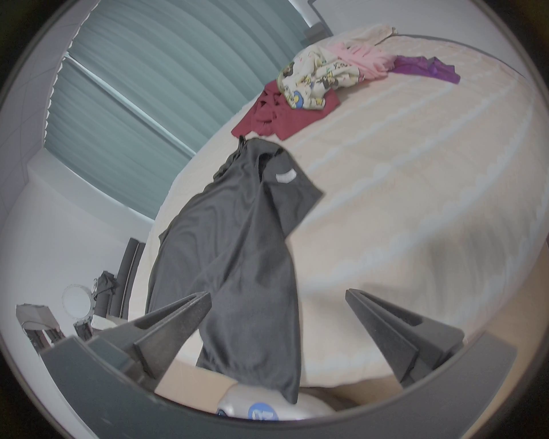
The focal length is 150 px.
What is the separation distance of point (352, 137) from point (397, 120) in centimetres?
7.4

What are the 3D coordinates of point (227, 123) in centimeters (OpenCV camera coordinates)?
(-36.8, -75.7, 101.5)

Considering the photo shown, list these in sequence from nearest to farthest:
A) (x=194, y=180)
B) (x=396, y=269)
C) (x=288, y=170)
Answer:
1. (x=396, y=269)
2. (x=288, y=170)
3. (x=194, y=180)

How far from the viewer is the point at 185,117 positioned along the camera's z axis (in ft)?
3.976

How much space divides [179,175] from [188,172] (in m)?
0.531

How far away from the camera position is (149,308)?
13.77 inches

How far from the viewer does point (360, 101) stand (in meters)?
0.213

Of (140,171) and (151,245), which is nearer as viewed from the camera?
(151,245)

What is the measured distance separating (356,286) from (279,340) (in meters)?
0.090

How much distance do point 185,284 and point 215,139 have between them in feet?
3.165

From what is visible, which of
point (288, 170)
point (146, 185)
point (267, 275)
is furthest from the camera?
point (146, 185)

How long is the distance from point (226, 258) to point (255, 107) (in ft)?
1.468

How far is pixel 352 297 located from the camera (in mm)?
83

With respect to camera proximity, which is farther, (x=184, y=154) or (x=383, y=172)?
(x=184, y=154)

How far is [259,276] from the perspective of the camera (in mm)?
168

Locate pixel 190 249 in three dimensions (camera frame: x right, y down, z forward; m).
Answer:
(-0.197, 0.070, 0.315)

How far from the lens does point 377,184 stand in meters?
0.136

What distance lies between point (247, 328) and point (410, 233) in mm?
189

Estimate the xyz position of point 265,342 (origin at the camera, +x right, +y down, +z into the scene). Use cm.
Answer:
(-0.9, 12.7, 12.7)

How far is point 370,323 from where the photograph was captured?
0.060 meters

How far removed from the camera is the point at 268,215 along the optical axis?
199 millimetres

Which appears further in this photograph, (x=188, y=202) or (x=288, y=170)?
(x=188, y=202)

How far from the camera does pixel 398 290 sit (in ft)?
0.287
